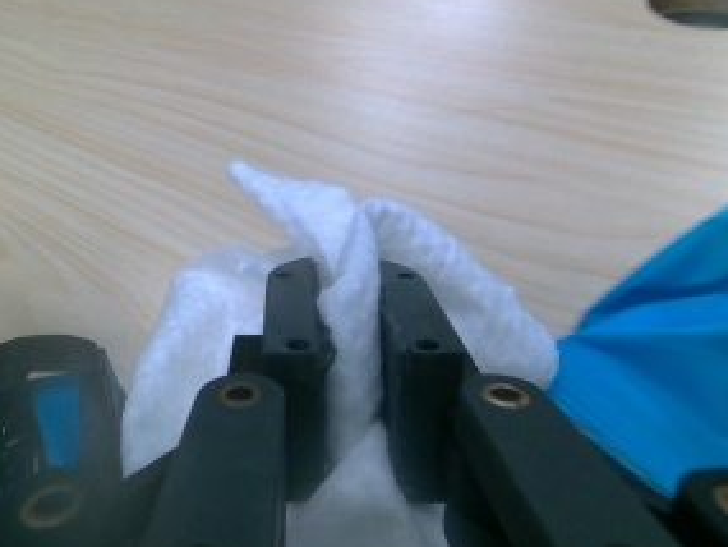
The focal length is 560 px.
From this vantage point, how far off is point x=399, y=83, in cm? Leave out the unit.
24.7
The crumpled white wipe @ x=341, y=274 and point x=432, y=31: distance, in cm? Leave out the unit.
22.3
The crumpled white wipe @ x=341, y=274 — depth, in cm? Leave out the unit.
8.4
